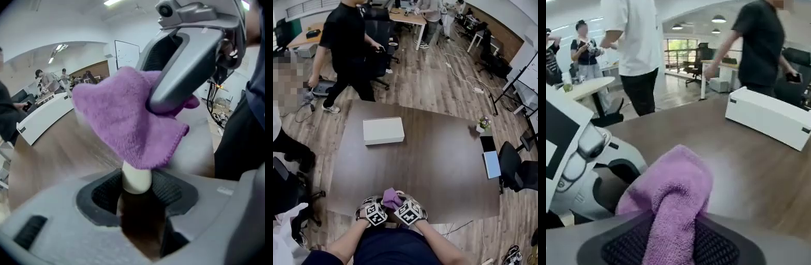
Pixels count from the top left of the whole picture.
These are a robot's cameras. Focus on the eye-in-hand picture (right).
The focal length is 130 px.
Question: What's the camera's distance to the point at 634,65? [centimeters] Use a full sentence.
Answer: The camera's distance to the point at 634,65 comes out to 86.0 cm.

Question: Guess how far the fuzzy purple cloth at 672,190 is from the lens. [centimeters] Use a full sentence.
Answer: The fuzzy purple cloth at 672,190 has a depth from the camera of 9.5 cm.

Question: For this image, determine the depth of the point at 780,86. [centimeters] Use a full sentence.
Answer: The range from the camera to the point at 780,86 is 137.2 cm.

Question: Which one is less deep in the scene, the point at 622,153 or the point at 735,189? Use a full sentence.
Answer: Checking the point at 622,153 against the point at 735,189, the one with less depth is the point at 622,153.

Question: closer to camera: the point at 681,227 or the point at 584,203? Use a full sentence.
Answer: Depth-wise, of the point at 681,227 and the point at 584,203, the nearer is the point at 681,227.

